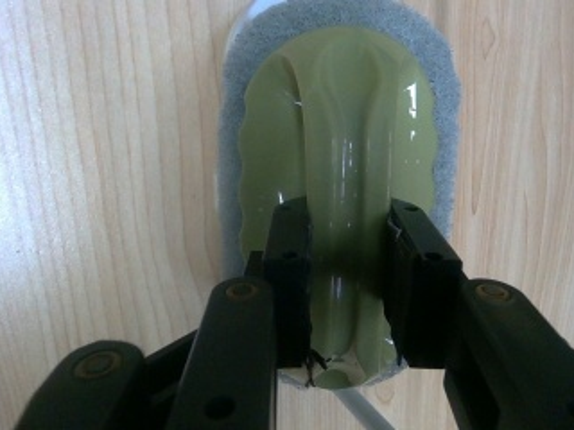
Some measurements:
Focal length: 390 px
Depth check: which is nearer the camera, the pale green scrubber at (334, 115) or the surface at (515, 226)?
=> pale green scrubber at (334, 115)
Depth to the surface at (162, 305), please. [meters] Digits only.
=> 0.174
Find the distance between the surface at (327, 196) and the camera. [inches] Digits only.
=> 3.7
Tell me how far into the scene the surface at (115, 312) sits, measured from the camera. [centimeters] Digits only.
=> 16.7
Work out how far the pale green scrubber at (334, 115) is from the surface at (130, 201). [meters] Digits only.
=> 0.103
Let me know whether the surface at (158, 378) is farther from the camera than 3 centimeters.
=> Yes.
